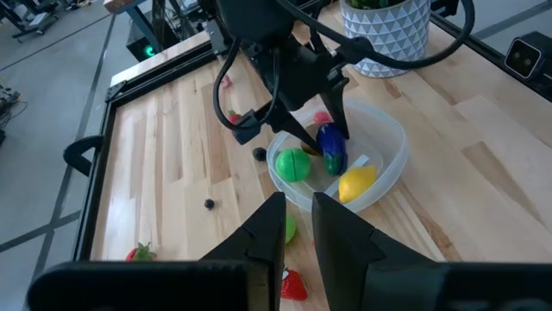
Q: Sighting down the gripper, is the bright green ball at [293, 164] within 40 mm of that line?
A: no
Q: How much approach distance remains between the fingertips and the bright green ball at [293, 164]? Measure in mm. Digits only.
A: 252
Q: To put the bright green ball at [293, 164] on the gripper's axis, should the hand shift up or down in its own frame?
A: down
